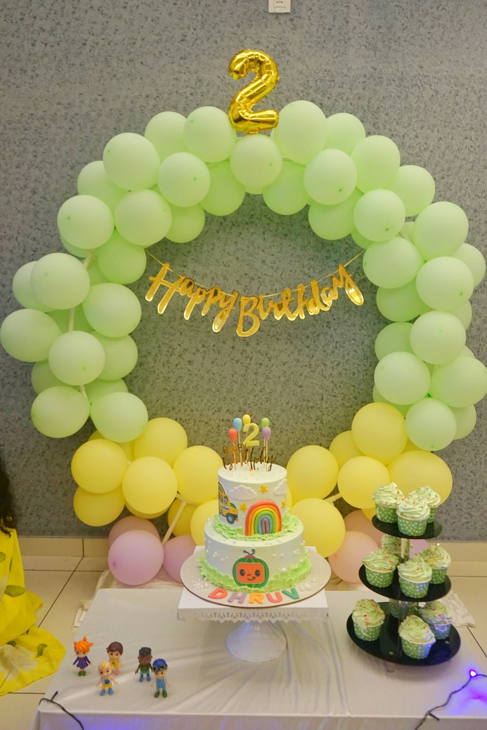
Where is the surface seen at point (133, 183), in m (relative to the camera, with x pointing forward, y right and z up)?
(2.49, -0.44, 0.73)

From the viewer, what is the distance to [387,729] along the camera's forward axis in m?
1.71

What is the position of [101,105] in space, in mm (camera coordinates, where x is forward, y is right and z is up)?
(2893, -667, 1218)

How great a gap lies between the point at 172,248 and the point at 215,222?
0.80ft

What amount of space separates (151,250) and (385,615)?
6.19 feet

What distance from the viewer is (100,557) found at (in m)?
3.12

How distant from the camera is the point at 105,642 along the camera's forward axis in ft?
6.78

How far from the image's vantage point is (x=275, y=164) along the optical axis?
249cm

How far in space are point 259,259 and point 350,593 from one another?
1552 mm

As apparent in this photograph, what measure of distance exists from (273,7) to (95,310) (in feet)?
5.31

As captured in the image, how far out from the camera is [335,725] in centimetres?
171

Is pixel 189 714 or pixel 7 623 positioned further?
pixel 7 623

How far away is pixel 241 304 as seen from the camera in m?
2.81

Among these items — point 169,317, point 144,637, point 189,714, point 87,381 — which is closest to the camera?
point 189,714

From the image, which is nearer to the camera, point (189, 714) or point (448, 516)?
point (189, 714)

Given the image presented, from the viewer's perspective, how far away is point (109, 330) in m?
2.59

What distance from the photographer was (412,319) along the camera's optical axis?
2.89 meters

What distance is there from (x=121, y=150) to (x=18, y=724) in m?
2.09

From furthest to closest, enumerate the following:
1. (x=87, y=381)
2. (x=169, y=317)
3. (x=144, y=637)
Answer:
(x=169, y=317)
(x=87, y=381)
(x=144, y=637)

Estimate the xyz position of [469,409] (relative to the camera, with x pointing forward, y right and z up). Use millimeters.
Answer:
(2703, 993, -196)

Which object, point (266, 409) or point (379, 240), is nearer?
point (379, 240)

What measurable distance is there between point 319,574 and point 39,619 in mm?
1336

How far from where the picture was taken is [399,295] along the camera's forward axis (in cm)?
269
